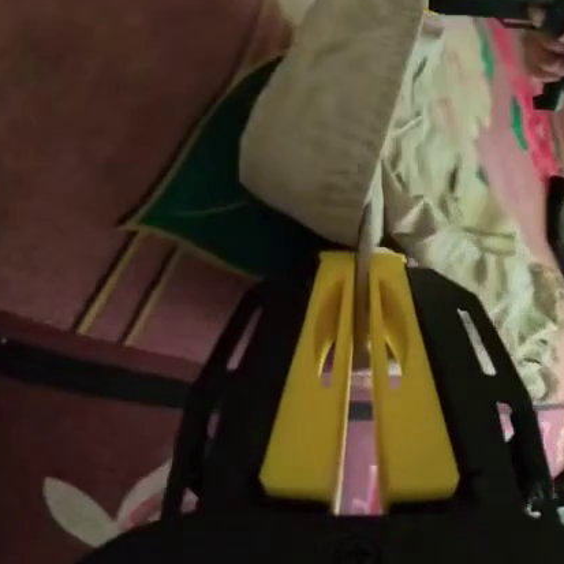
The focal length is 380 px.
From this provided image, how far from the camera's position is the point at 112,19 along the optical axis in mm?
183

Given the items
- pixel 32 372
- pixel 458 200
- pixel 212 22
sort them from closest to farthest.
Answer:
pixel 32 372 < pixel 212 22 < pixel 458 200

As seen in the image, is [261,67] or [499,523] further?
[261,67]

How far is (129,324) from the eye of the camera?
0.191m

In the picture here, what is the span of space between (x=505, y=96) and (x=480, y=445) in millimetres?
920

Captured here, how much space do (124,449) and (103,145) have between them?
15.3 cm

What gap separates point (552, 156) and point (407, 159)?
3.445ft

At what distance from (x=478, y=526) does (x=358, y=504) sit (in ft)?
0.907

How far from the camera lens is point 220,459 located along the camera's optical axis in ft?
0.225

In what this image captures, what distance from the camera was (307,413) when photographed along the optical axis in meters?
0.075

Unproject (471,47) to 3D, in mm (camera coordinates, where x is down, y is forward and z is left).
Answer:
(-454, 587, -346)

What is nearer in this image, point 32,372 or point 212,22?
point 32,372

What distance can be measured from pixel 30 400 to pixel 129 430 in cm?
5.2

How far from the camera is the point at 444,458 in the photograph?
0.062 meters

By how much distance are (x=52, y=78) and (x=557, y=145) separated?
57.88 inches

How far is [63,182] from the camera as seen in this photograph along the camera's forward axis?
16.9cm

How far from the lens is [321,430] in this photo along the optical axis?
7.1 centimetres

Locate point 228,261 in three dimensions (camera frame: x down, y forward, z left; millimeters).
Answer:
(-12, 232, 32)

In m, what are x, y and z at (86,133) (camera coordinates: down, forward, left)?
(-0.072, 0.176, 0.102)

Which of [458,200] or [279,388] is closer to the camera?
[279,388]

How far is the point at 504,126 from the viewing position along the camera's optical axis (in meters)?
0.671

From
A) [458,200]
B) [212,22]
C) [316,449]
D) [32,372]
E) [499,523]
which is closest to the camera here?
[499,523]

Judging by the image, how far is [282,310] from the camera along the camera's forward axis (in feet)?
0.320
